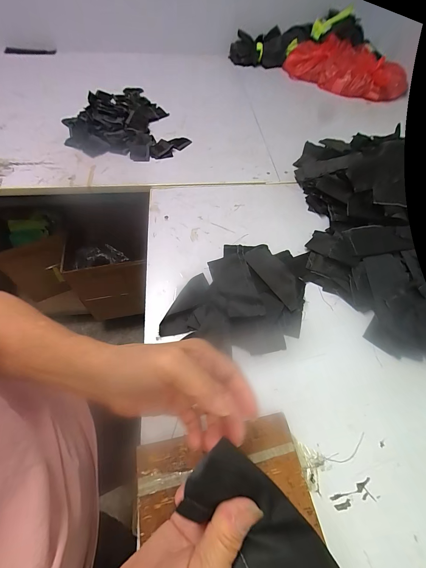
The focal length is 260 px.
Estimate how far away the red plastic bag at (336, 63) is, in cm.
89.7
